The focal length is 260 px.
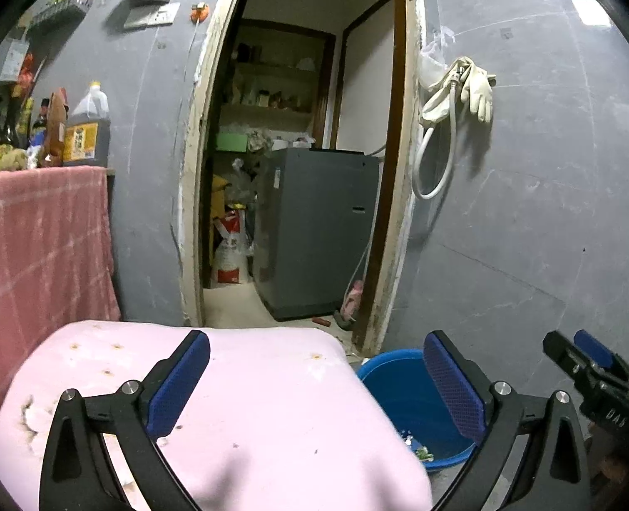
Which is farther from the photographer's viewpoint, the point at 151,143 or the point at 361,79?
the point at 361,79

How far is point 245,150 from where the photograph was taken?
1.636 m

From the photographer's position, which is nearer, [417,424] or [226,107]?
[417,424]

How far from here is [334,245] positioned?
4.101 ft

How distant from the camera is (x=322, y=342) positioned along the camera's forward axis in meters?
0.350

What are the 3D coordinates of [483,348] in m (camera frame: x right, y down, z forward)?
(0.536, 0.290, 0.638)

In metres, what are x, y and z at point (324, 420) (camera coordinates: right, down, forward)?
(0.010, 0.162, 0.213)

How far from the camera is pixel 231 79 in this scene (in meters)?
1.543

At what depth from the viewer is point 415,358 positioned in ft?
1.500

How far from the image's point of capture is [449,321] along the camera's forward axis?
794 mm

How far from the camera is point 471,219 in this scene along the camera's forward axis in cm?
71.4

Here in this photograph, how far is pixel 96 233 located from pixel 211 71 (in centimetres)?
52.6

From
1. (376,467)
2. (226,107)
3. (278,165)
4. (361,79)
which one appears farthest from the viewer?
(226,107)

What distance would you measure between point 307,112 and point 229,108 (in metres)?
0.618

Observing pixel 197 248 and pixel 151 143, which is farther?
pixel 197 248

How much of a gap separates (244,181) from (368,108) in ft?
3.020

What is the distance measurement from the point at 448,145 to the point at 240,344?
879 mm

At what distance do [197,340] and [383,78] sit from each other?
60.76 inches

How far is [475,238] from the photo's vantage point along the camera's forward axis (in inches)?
27.75

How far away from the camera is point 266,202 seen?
51.32 inches

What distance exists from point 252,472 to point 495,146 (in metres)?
0.913

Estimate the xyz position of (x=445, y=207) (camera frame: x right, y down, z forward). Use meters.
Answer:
(0.472, -0.176, 0.823)

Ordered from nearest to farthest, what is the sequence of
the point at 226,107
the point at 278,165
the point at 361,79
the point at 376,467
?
the point at 376,467
the point at 278,165
the point at 361,79
the point at 226,107
